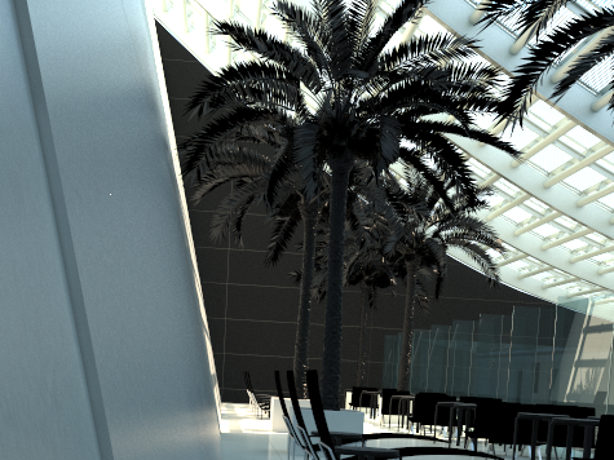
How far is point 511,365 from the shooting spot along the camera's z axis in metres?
21.6

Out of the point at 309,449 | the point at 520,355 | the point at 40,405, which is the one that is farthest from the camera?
the point at 520,355

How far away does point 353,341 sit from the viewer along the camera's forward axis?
40994 mm

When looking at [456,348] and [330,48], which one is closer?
[330,48]

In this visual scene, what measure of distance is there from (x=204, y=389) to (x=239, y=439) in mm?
7038

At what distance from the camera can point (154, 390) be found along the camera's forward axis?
3.25 m

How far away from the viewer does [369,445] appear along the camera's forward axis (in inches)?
744

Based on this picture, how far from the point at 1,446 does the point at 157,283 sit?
3714 mm

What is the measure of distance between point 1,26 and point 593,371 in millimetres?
17395

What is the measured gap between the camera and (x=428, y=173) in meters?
17.7

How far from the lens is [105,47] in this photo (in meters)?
4.14

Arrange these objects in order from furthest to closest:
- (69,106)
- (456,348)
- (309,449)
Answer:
(456,348)
(309,449)
(69,106)

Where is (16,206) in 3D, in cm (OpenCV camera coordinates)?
(-37, -3, 149)

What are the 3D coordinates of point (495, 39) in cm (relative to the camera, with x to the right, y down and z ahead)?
(361, -351, 2310)

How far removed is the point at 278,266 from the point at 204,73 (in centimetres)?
706

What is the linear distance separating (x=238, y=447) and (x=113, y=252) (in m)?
14.1

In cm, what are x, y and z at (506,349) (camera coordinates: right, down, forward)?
(421, 248, 2398)

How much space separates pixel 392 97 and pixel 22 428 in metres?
15.1

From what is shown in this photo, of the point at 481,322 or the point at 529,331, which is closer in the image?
the point at 529,331

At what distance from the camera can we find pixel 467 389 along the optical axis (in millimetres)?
27155

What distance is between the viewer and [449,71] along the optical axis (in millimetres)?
15965

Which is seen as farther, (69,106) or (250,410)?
(250,410)

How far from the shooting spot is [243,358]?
4062 cm
